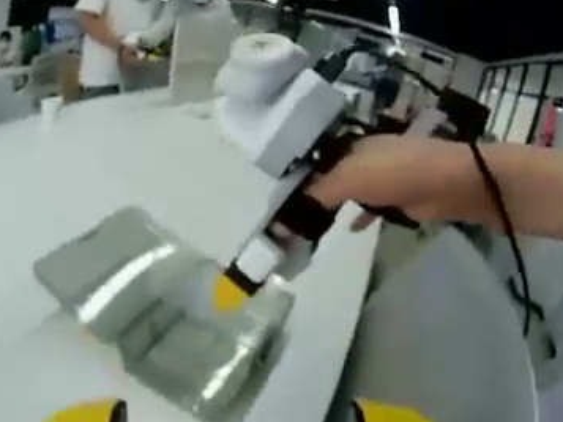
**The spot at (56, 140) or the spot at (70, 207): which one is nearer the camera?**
The spot at (70, 207)

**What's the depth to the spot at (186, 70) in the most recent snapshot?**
1.208 metres

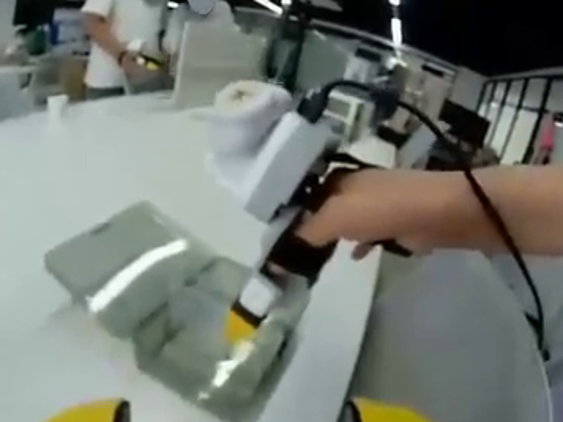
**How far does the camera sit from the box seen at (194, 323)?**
0.284 metres

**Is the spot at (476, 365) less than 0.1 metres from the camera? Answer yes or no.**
No

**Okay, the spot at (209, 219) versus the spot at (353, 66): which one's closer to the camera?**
The spot at (209, 219)

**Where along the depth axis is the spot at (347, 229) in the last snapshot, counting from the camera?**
0.202 metres

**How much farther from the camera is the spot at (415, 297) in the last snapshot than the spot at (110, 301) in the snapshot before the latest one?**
0.115 metres

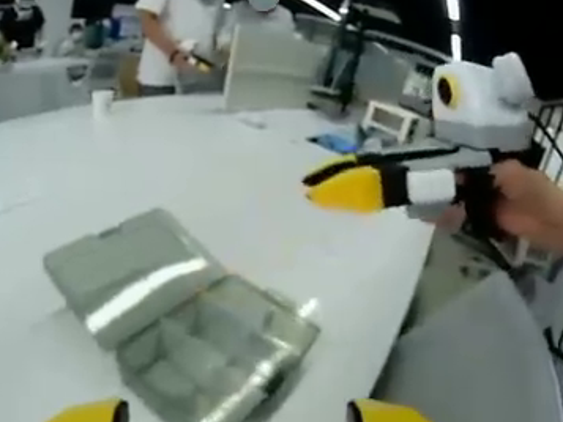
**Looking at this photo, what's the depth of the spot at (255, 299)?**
0.328 metres

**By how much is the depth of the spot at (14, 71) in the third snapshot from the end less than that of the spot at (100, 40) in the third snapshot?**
0.993 metres

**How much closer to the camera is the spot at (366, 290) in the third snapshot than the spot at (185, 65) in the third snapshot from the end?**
0.711 metres

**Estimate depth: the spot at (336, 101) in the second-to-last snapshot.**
1.384 metres

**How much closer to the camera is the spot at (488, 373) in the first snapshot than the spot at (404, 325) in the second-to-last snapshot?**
0.165 metres

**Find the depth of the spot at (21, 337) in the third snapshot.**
0.241 metres

